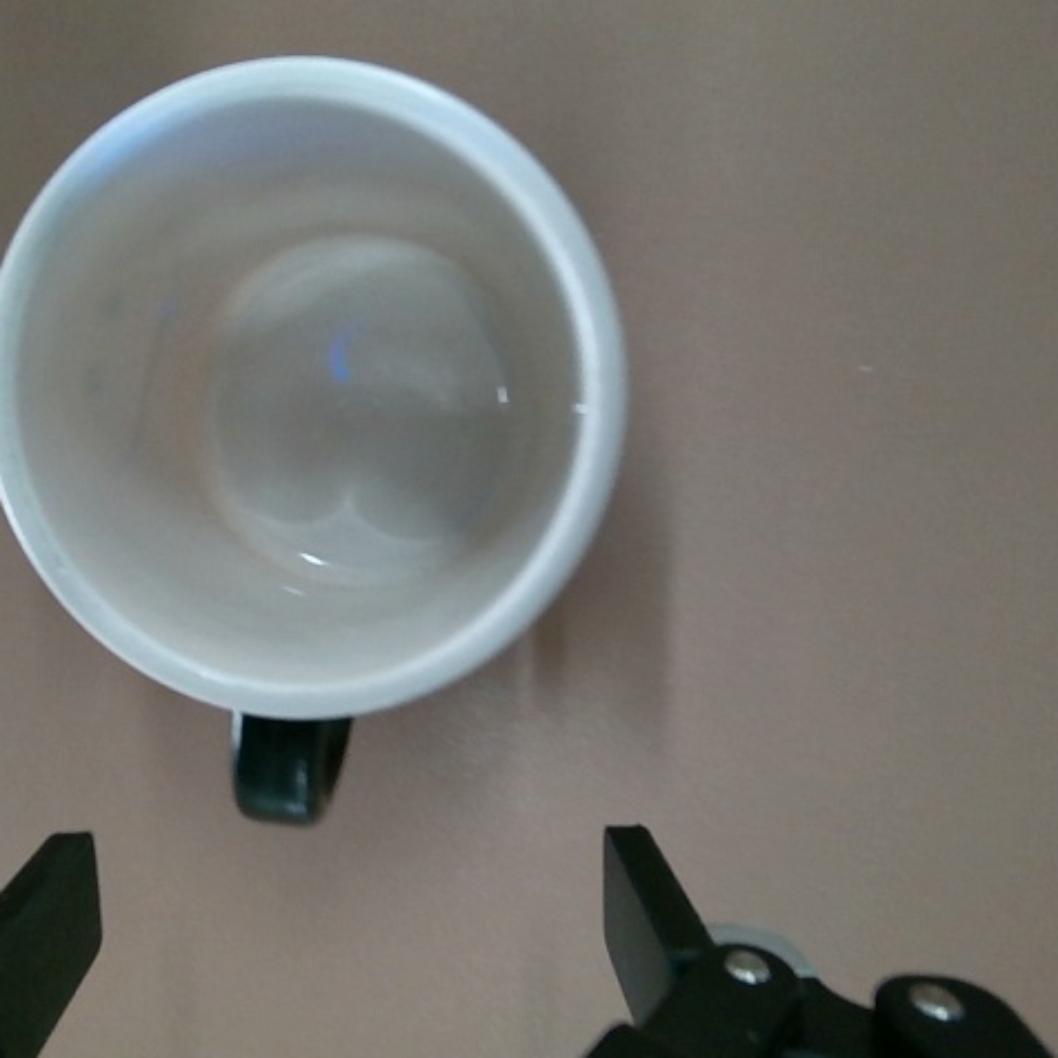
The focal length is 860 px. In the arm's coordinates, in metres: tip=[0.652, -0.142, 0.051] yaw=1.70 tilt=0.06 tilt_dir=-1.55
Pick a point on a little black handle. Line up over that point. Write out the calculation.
Little black handle: pixel (290, 770)
Spot straight below the gripper: (377, 744)
Gap right in the image: about -0.010 m
Gap up in the image: about 0.019 m (measured in the arm's xy plane; from this camera angle, the point appears below the landing spot)
Image right, in the arm's axes = (cos(yaw), sin(yaw)) = (cos(1.70), sin(1.70)) = (-0.129, 0.992)
Image up, in the arm's axes = (-sin(yaw), cos(yaw)) = (-0.992, -0.129)
Move = gap right * image right + gap up * image up = -0.010 * (-0.129, 0.992) + 0.019 * (-0.992, -0.129) = (-0.018, -0.012) m
Goal = tip + move = (0.652, -0.142) + (-0.018, -0.012) = (0.634, -0.154) m
Distance to move = sqrt((-0.018)^2 + (-0.012)^2) = 0.022 m
Lined up to begin with (within 0.02 m)? 0.022 >= 0.02, so no
